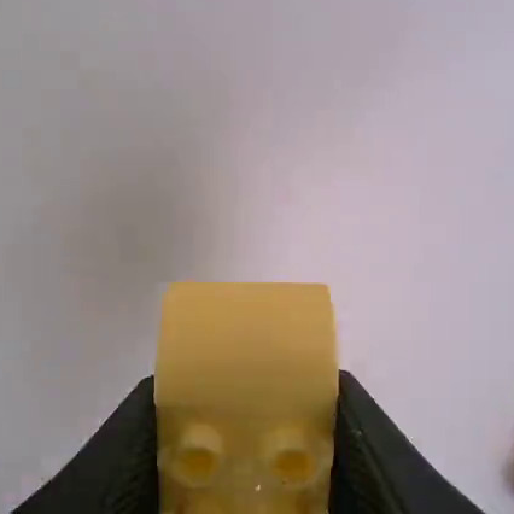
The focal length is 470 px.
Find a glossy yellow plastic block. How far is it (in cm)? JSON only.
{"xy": [246, 392], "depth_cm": 7.8}
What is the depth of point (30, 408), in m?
0.18
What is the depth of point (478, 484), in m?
0.22
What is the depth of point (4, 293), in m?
0.17
